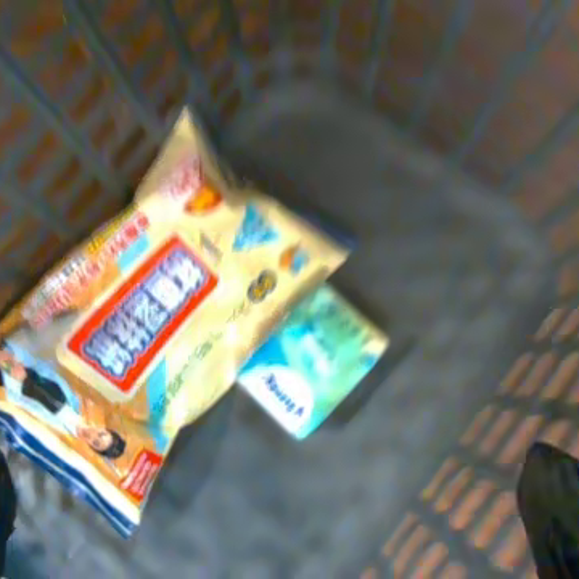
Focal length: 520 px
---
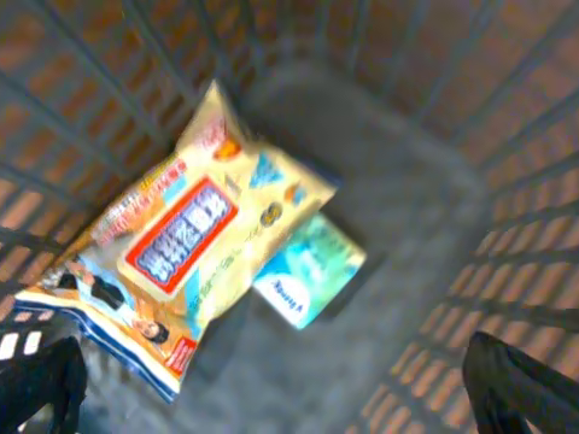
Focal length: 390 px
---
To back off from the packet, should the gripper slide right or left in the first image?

Right.

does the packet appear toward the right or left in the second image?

Left.

